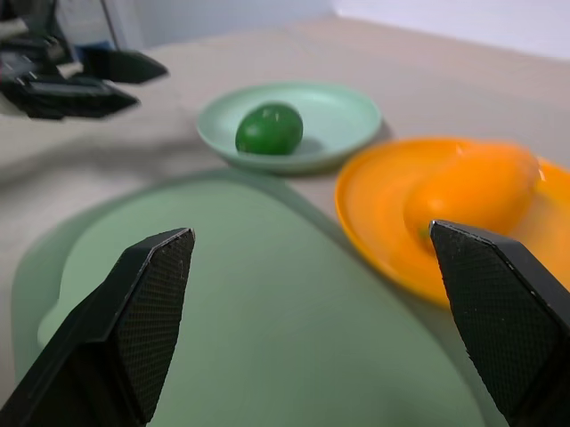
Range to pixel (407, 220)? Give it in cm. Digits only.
23.0
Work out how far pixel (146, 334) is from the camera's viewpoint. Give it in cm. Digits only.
6.8
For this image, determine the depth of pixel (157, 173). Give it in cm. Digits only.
33.0
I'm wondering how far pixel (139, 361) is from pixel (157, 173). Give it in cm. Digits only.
28.6
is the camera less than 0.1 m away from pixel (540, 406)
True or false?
True
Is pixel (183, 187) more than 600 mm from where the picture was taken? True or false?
False
